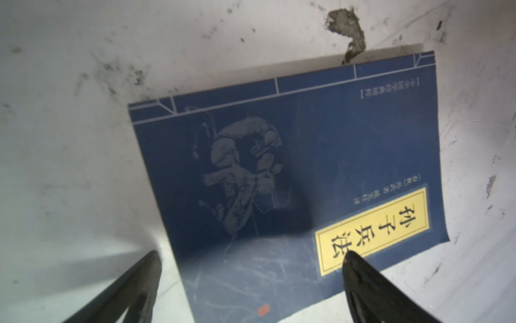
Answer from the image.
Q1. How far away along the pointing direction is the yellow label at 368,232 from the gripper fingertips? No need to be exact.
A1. 1 inch

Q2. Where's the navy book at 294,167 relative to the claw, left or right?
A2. right

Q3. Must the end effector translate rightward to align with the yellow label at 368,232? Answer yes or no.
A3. yes

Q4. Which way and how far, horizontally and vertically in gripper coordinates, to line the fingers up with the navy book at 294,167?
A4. right 23 millimeters; up 40 millimeters

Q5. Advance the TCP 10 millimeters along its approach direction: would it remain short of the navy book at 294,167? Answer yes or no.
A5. yes

